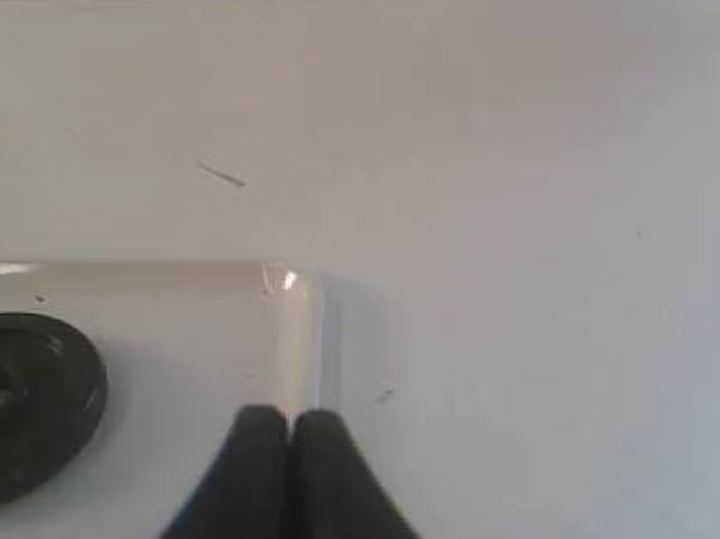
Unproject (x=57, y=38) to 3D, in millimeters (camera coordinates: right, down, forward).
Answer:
(-217, -166, 646)

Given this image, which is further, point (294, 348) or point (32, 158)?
point (32, 158)

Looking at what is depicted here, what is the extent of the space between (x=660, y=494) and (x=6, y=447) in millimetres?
225

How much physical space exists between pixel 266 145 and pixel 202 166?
1.56 inches

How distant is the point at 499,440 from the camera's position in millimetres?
341

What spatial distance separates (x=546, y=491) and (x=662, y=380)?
0.240 feet

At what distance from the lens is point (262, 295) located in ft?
1.337

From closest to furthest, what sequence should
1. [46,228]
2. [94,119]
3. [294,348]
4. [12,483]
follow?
[12,483], [294,348], [46,228], [94,119]

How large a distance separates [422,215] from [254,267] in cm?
8.8

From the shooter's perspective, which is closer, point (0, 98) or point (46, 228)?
point (46, 228)

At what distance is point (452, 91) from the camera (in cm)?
56.1

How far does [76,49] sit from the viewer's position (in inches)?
24.78

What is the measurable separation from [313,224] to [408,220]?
47 millimetres

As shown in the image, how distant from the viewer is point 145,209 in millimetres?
465

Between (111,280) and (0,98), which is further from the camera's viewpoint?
(0,98)

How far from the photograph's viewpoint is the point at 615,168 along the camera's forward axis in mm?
485

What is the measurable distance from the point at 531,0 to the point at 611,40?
3.36 inches

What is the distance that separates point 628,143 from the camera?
0.505 m

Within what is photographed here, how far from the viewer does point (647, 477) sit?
0.327 metres

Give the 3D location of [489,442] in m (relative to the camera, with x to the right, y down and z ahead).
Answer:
(0.046, 0.061, 0.340)

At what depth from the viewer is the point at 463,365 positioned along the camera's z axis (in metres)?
0.371

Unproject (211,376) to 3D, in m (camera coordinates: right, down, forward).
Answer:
(-0.059, 0.043, 0.369)

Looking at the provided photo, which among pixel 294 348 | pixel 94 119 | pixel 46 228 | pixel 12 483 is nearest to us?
pixel 12 483
